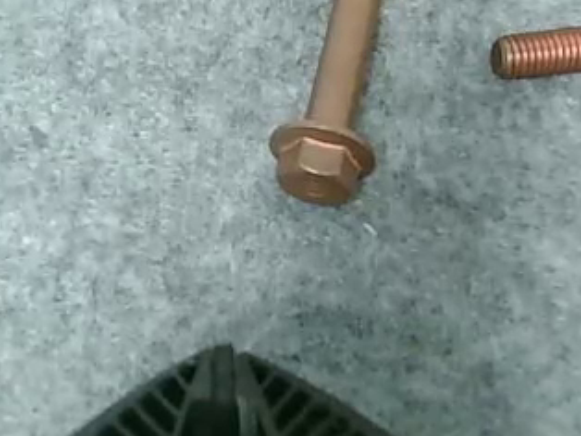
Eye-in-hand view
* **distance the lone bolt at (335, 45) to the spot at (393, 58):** 1.7 cm.
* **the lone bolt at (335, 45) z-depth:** 17.1 cm.
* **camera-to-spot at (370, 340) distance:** 16.3 cm.
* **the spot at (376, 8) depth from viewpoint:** 17.7 cm.
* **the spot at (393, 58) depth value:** 18.2 cm.
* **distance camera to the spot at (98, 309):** 15.9 cm.
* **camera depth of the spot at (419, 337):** 16.4 cm.
